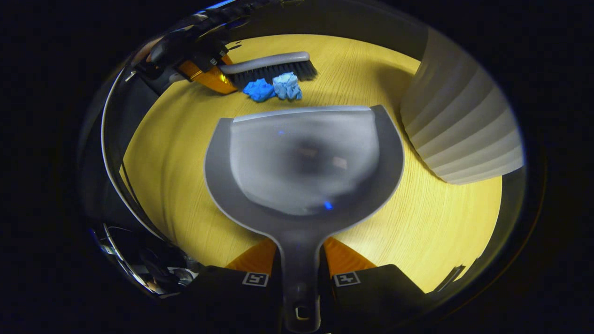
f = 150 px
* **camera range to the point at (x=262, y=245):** 10.8 centimeters
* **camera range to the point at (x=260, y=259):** 8.6 centimeters
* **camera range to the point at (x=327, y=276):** 6.6 centimeters
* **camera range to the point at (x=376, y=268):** 6.2 centimeters
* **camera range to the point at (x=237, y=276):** 5.9 centimeters
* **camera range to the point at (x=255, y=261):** 8.3 centimeters
